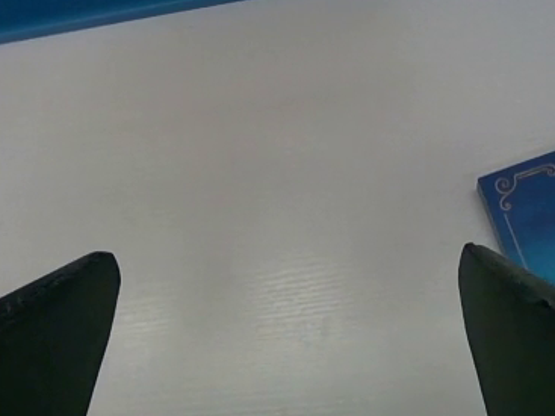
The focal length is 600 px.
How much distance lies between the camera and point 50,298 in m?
0.12

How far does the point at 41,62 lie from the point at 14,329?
15.31 inches

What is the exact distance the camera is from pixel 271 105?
383 mm

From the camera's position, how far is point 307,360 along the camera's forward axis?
34.0cm

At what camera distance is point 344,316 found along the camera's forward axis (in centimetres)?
34.0

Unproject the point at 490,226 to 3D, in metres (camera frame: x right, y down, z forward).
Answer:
(0.119, 0.010, 0.327)

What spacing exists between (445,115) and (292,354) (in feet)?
0.54

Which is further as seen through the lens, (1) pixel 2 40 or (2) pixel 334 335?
(1) pixel 2 40

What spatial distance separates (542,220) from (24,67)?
37.2cm

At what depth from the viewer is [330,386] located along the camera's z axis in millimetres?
333

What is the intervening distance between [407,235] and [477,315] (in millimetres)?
208

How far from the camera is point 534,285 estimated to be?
0.11 meters

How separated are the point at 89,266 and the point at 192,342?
23.7cm

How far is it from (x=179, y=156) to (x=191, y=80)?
0.05 meters

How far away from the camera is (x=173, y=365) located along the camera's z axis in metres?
0.36

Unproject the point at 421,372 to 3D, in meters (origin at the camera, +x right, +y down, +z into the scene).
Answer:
(0.078, 0.089, 0.321)

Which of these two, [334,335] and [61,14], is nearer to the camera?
[334,335]

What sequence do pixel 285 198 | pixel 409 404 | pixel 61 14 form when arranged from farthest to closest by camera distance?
pixel 61 14, pixel 285 198, pixel 409 404

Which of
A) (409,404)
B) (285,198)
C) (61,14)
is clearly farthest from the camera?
(61,14)

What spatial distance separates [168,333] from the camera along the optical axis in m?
0.37

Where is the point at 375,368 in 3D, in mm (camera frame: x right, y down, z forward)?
(54, 88, 328)

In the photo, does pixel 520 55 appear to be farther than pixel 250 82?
No

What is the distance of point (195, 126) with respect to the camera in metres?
0.40
